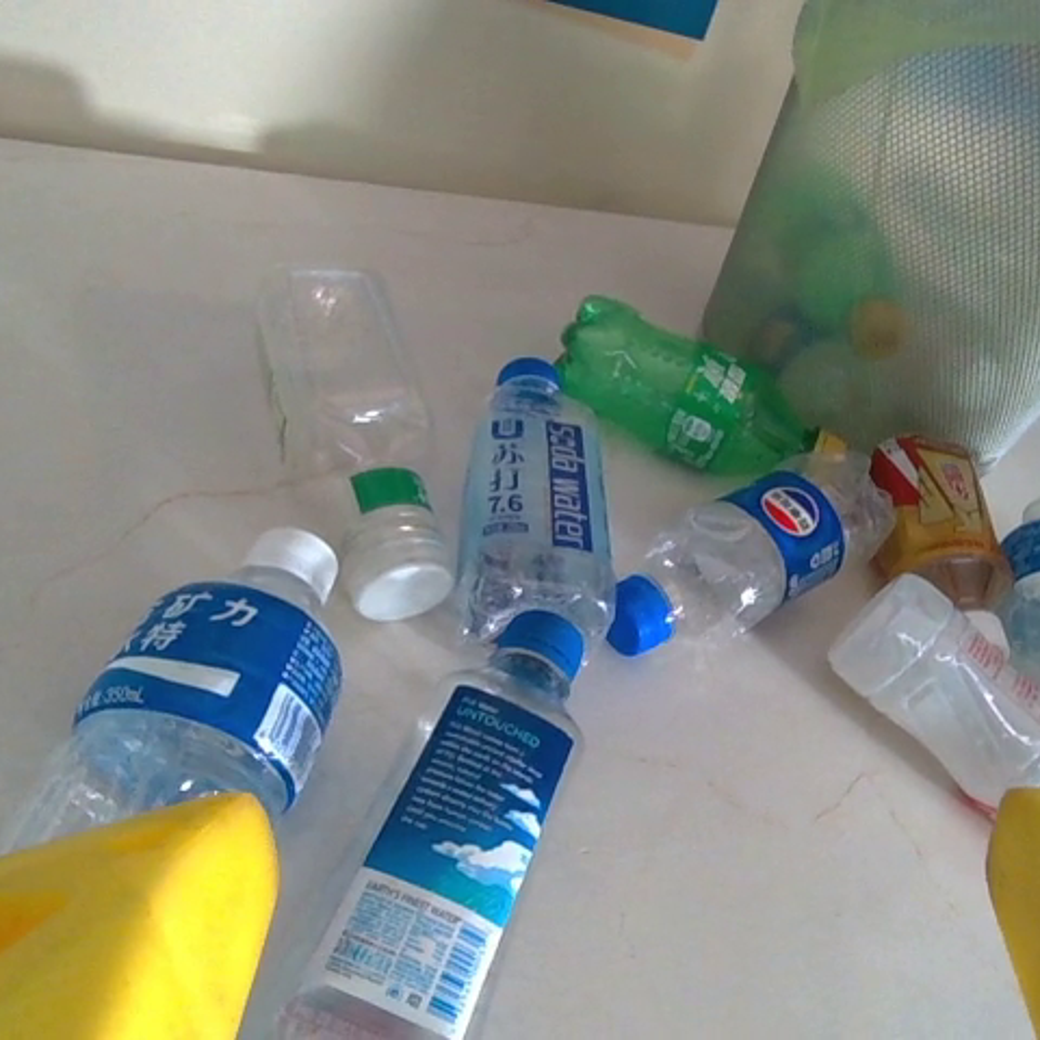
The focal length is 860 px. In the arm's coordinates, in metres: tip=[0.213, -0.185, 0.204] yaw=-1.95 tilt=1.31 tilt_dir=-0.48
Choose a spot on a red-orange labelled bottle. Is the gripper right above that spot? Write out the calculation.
Red-orange labelled bottle: at (924, 503)
Going straight down, the gripper lands: below the picture
Gap right in the picture: about 0.203 m
Gap up in the picture: about 0.275 m
Picture right, in the arm's axes = (cos(yaw), sin(yaw)) = (cos(-1.95), sin(-1.95)) = (-0.370, -0.929)
Picture up, in the arm's axes = (-sin(yaw), cos(yaw)) = (0.929, -0.370)
Move = gap right * picture right + gap up * picture up = 0.203 * (-0.370, -0.929) + 0.275 * (0.929, -0.370) = (0.180, -0.290) m
Target = tip + move = (0.213, -0.185) + (0.180, -0.290) = (0.393, -0.475) m
Length of the move = sqrt(0.180^2 + (-0.290)^2) = 0.341 m
Lined up (within 0.02 m)? 0.341 >= 0.02, so no
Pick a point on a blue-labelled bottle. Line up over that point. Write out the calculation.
Blue-labelled bottle: at (453, 835)
Going straight down, the gripper lands: below the picture
Gap right in the picture: about -0.002 m
Gap up in the picture: about 0.066 m
Picture right, in the arm's axes = (cos(yaw), sin(yaw)) = (cos(-1.95), sin(-1.95)) = (-0.370, -0.929)
Picture up, in the arm's axes = (-sin(yaw), cos(yaw)) = (0.929, -0.370)
Move = gap right * picture right + gap up * picture up = -0.002 * (-0.370, -0.929) + 0.066 * (0.929, -0.370) = (0.062, -0.023) m
Target = tip + move = (0.213, -0.185) + (0.062, -0.023) = (0.275, -0.208) m
Length of the move = sqrt(0.062^2 + (-0.023)^2) = 0.066 m
Lined up before moving (within 0.02 m)? 0.066 >= 0.02, so no
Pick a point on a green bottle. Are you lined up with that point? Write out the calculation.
Green bottle: at (659, 380)
Going straight down, the gripper lands: below the picture
Gap right in the picture: about 0.065 m
Gap up in the picture: about 0.322 m
Picture right, in the arm's axes = (cos(yaw), sin(yaw)) = (cos(-1.95), sin(-1.95)) = (-0.370, -0.929)
Picture up, in the arm's axes = (-sin(yaw), cos(yaw)) = (0.929, -0.370)
Move = gap right * picture right + gap up * picture up = 0.065 * (-0.370, -0.929) + 0.322 * (0.929, -0.370) = (0.275, -0.180) m
Target = tip + move = (0.213, -0.185) + (0.275, -0.180) = (0.488, -0.365) m
Length of the move = sqrt(0.275^2 + (-0.180)^2) = 0.329 m
Lined up (within 0.02 m)? 0.329 >= 0.02, so no
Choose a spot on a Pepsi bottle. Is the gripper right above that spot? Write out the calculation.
Pepsi bottle: at (757, 553)
Going straight down, the gripper lands: below the picture
Gap right in the picture: about 0.105 m
Gap up in the picture: about 0.210 m
Picture right, in the arm's axes = (cos(yaw), sin(yaw)) = (cos(-1.95), sin(-1.95)) = (-0.370, -0.929)
Picture up, in the arm's axes = (-sin(yaw), cos(yaw)) = (0.929, -0.370)
Move = gap right * picture right + gap up * picture up = 0.105 * (-0.370, -0.929) + 0.210 * (0.929, -0.370) = (0.156, -0.175) m
Target = tip + move = (0.213, -0.185) + (0.156, -0.175) = (0.369, -0.360) m
Length of the move = sqrt(0.156^2 + (-0.175)^2) = 0.234 m
Lined up (within 0.02 m)? 0.234 >= 0.02, so no
